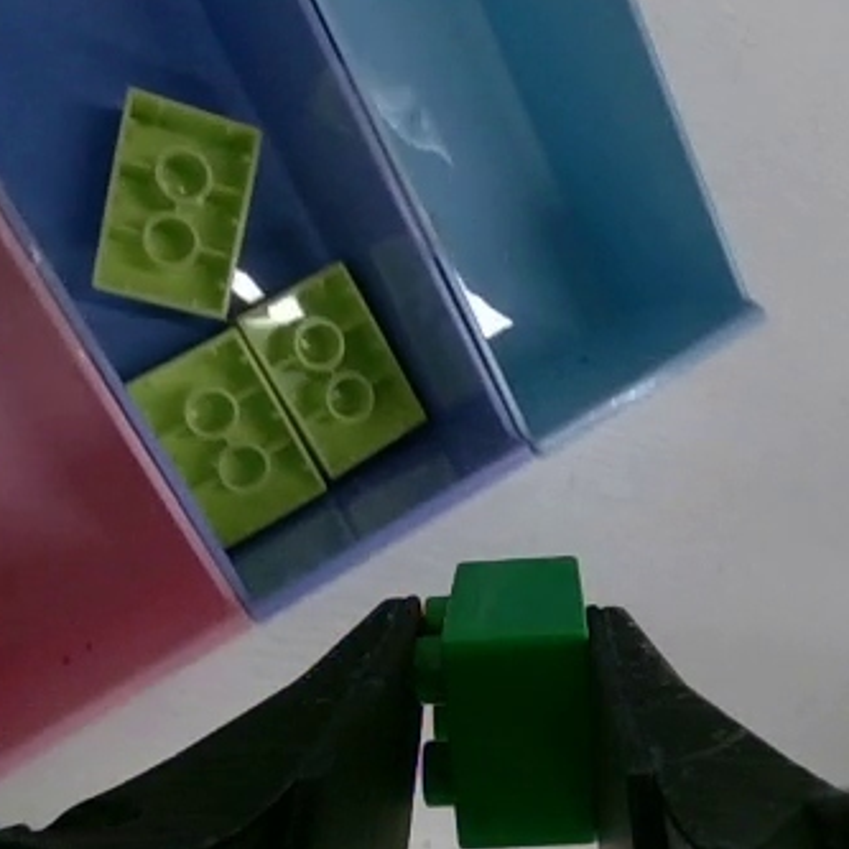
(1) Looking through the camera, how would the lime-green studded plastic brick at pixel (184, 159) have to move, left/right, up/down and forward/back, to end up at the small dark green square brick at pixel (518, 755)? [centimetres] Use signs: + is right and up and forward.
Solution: +8.4, -11.8, -11.2
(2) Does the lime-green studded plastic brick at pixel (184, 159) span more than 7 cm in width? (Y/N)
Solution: N
